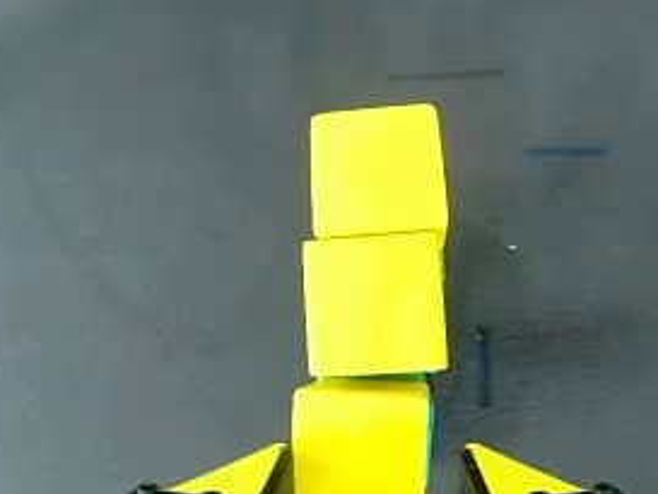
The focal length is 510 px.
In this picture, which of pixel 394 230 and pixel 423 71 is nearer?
pixel 394 230

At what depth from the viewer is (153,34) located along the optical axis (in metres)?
0.242

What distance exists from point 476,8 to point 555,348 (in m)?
0.154

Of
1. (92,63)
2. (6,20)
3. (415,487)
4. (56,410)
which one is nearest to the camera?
(415,487)

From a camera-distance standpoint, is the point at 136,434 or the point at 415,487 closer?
the point at 415,487

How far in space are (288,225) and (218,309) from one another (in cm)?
4.5

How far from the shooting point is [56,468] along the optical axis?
8.40 inches

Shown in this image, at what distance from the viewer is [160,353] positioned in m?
0.210

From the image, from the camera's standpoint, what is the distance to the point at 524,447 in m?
0.174

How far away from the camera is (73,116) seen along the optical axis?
24.4cm

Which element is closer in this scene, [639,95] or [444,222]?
[444,222]

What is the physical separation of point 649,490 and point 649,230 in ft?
0.357

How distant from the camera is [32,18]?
0.271 meters

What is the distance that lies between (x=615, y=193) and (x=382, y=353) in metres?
0.137

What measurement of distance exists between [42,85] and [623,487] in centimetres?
35.6

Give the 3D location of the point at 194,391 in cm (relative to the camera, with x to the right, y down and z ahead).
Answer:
(-5.8, 6.0, 20.4)

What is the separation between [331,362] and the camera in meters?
0.107

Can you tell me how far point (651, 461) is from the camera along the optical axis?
16.1cm

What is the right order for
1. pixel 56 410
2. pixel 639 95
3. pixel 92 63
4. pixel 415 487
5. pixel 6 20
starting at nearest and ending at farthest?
pixel 415 487
pixel 639 95
pixel 56 410
pixel 92 63
pixel 6 20

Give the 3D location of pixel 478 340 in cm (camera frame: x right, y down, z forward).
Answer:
(5.6, 3.6, 18.5)

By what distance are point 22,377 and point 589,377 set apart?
0.266m

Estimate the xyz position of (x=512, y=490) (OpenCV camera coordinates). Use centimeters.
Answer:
(3.2, 4.4, 8.0)

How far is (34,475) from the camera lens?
216 millimetres
